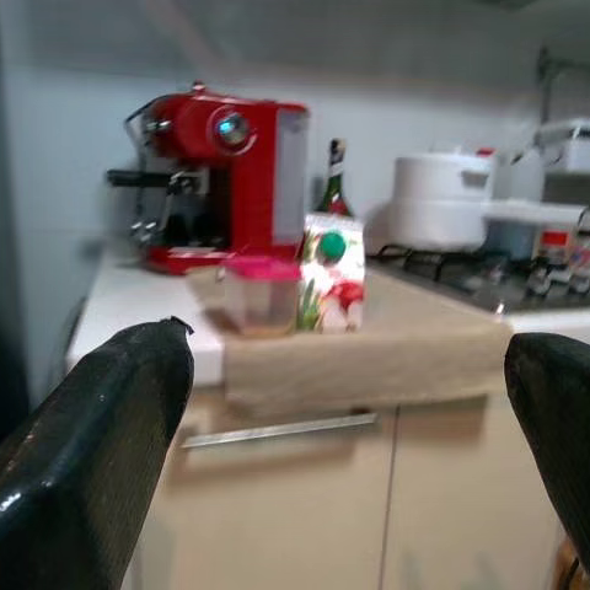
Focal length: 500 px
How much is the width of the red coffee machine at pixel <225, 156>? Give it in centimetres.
around 31.5 centimetres
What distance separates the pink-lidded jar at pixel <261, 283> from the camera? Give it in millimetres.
around 464 millimetres
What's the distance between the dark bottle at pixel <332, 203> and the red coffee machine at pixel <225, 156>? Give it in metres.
around 0.258 metres
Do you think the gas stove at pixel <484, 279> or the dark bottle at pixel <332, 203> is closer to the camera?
the gas stove
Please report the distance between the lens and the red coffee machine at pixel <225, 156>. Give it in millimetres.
around 763 millimetres
